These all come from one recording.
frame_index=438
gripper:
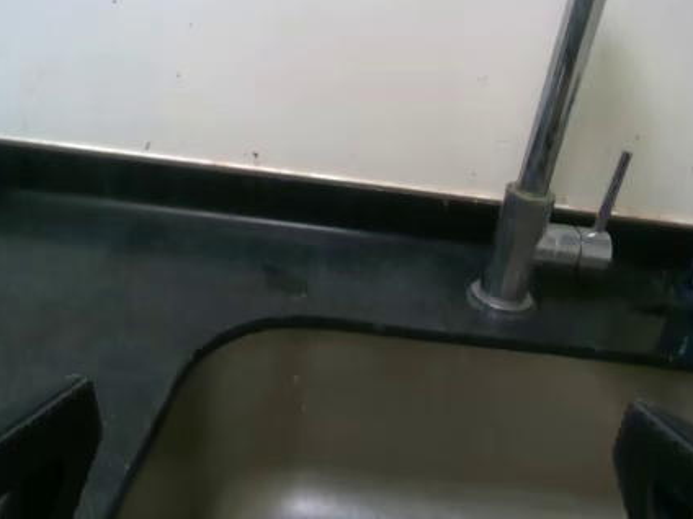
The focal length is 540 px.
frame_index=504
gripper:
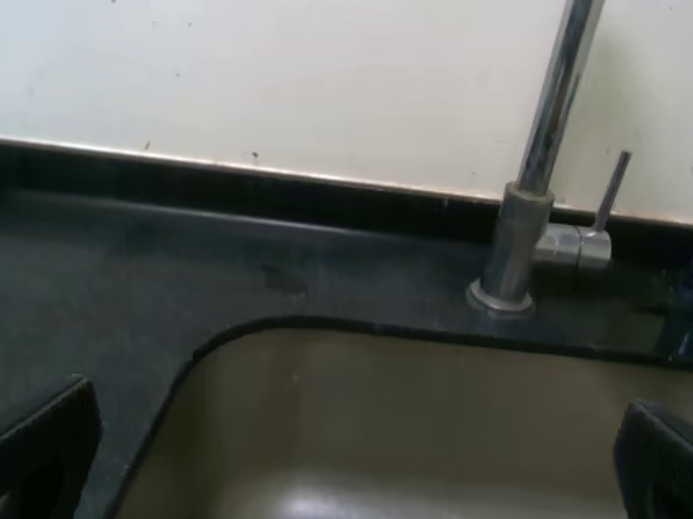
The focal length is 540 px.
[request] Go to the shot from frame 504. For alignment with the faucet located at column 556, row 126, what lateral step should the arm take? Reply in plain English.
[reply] Best guess: 13.3 centimetres right.
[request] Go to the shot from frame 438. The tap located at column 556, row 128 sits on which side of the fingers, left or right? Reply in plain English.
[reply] For the tap located at column 556, row 128, it's right.
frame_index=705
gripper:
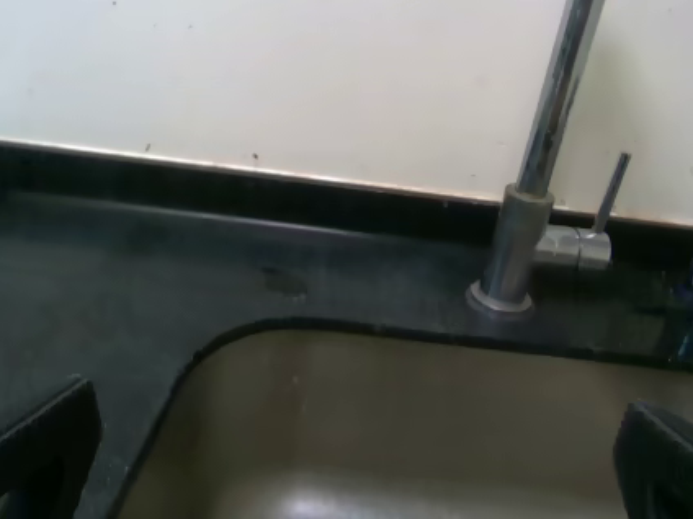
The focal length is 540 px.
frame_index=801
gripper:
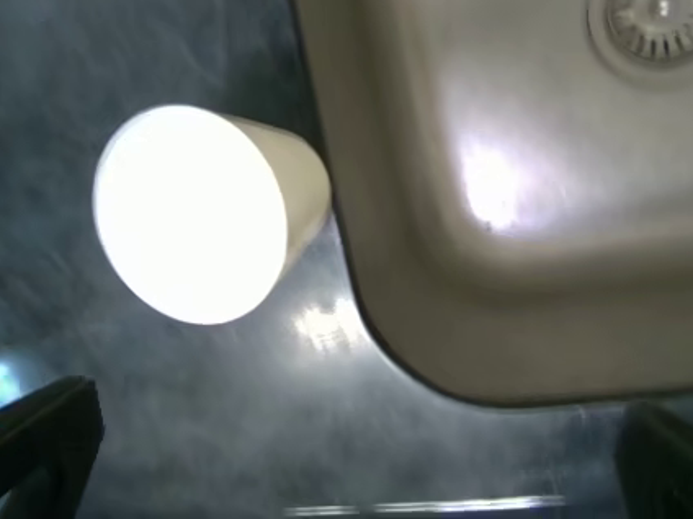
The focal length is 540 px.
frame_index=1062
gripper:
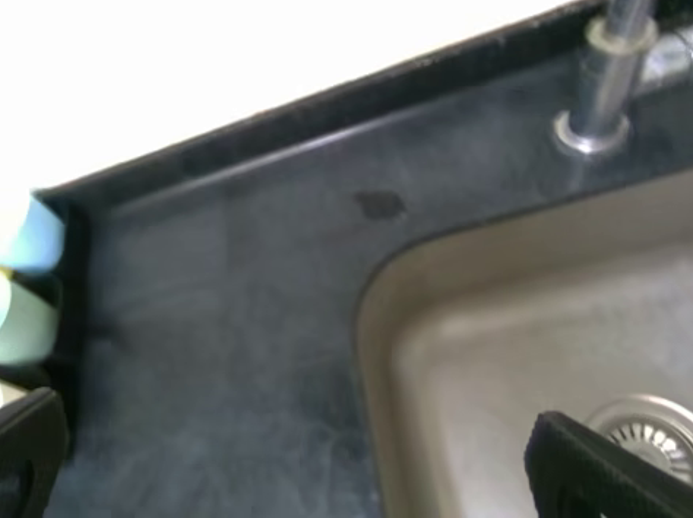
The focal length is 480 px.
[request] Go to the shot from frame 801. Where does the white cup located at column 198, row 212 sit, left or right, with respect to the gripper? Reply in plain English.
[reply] Going by the photo, left.
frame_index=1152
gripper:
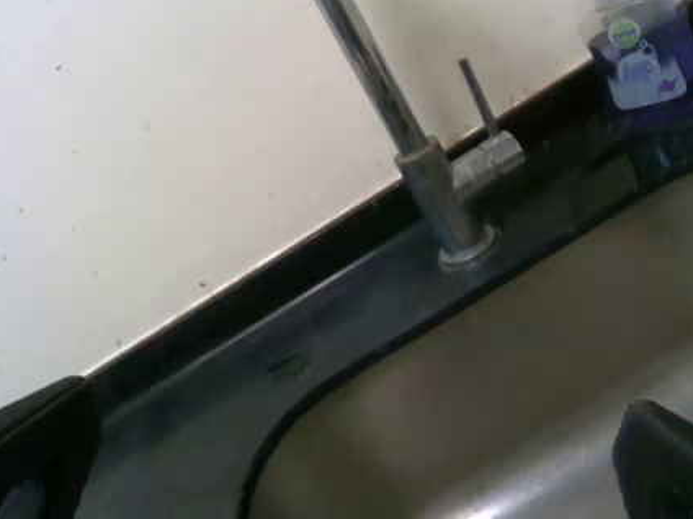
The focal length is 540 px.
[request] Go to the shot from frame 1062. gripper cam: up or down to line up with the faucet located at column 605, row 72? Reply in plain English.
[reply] Looks like up.
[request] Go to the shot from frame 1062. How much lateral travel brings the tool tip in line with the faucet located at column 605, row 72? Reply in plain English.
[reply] About 20.1 centimetres right.
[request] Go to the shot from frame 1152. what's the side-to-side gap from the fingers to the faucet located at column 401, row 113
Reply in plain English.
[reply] Roughly 2.6 centimetres right.
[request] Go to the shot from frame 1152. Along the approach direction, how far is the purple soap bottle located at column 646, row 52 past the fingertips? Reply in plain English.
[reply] Estimated 36.7 centimetres.
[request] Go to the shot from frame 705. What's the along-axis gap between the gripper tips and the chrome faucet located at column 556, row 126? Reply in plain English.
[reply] Approximately 29.2 centimetres.
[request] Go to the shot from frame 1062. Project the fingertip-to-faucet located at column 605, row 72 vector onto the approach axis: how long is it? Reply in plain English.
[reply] 26.8 centimetres forward.
